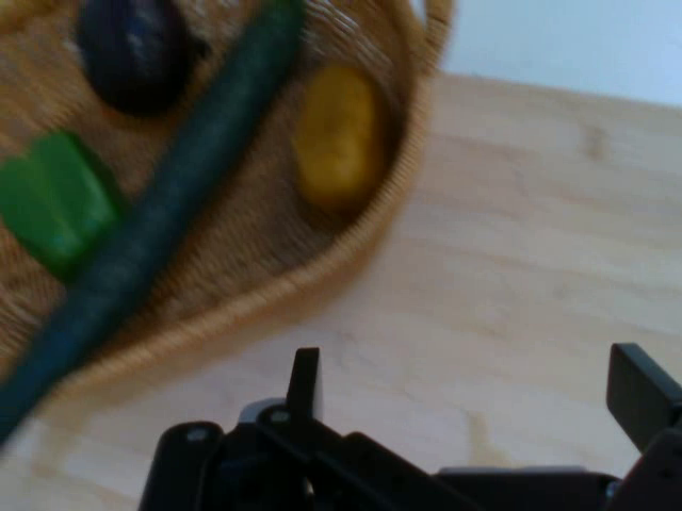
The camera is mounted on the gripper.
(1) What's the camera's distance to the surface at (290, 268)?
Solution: 397 millimeters
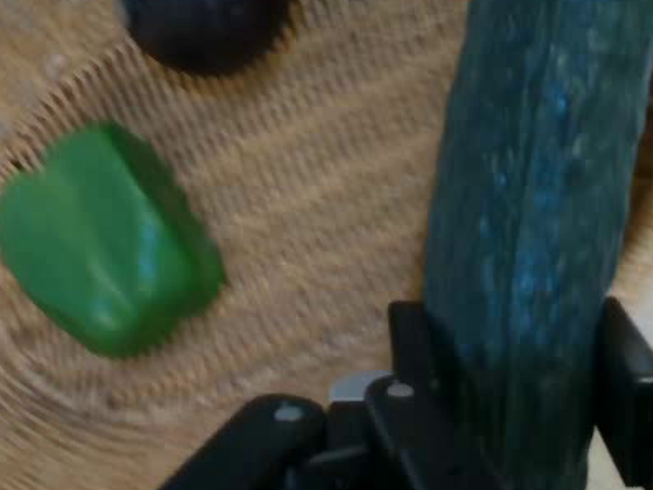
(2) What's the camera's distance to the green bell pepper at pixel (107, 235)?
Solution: 357 millimeters
